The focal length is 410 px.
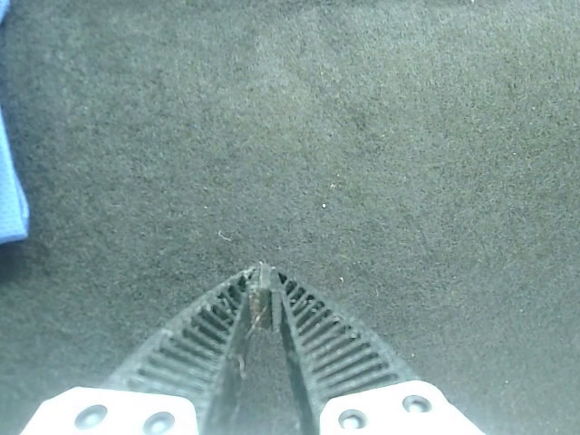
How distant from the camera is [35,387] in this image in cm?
12.5

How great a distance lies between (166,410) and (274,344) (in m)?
0.063

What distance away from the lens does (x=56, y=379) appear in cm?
12.6

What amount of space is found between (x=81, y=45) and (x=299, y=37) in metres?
0.078

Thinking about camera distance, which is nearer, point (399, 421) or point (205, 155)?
point (399, 421)

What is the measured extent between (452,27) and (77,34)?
14.1 cm

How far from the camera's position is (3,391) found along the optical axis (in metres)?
0.124

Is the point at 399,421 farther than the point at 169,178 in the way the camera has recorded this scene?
No

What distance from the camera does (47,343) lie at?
0.419ft

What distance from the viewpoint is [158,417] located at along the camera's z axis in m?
0.073

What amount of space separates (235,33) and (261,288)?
0.096m

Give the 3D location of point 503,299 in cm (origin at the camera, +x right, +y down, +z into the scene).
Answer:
(7.3, 2.9, 14.6)

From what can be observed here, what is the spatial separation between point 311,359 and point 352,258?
0.057 m

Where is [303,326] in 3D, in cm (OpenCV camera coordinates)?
(0.1, 2.7, 10.0)

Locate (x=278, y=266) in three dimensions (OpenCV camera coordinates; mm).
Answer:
(-7, 17, 138)

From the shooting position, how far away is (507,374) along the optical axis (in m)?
0.142

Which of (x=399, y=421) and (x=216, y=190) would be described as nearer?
(x=399, y=421)

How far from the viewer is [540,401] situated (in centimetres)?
14.2

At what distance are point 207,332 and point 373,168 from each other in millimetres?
84

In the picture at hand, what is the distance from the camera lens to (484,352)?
0.142 m

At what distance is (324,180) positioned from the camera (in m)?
0.145
